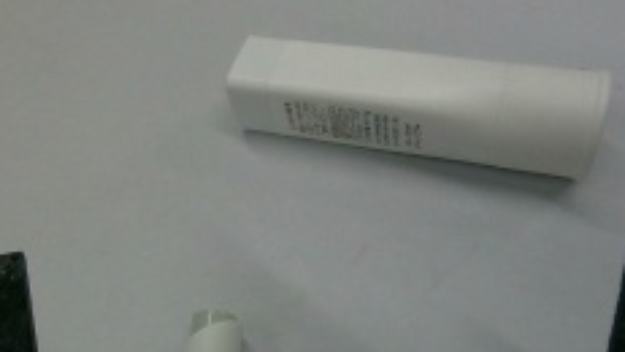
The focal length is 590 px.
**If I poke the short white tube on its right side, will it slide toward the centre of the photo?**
yes

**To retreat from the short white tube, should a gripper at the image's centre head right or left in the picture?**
left

